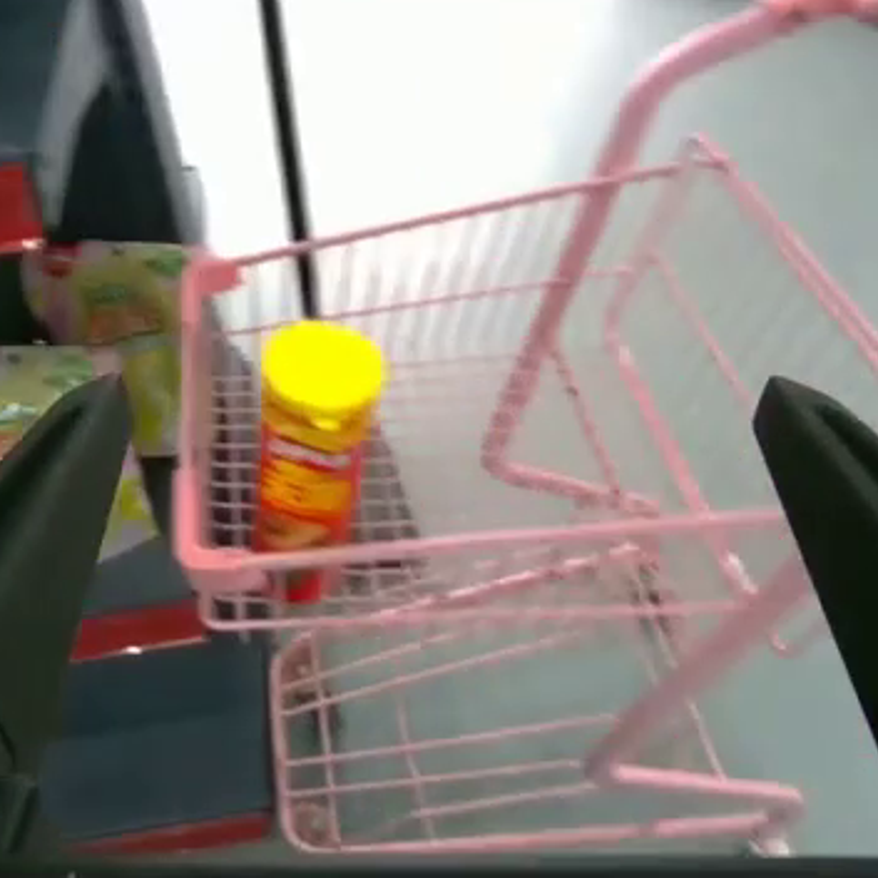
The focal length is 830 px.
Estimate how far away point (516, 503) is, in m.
1.48
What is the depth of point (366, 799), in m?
1.08
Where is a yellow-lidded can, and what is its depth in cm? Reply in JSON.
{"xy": [322, 369], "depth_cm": 47.3}
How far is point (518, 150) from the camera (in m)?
2.30
